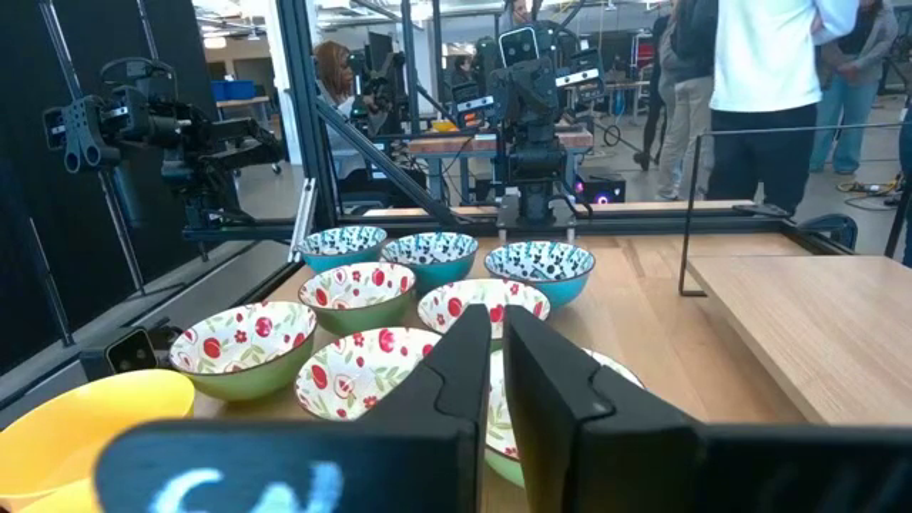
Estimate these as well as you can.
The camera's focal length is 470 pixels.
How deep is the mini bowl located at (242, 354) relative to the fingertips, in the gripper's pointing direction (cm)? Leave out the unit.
27.2
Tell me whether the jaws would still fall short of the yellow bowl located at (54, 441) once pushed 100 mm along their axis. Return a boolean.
true
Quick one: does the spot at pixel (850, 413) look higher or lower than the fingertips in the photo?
lower
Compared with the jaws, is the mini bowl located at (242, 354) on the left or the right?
left
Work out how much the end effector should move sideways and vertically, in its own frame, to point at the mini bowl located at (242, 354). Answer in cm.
left: 20.8, then down: 17.9
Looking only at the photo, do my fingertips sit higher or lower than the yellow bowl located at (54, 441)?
higher
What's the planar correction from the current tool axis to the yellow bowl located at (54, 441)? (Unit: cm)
left: 29.0, then down: 17.7
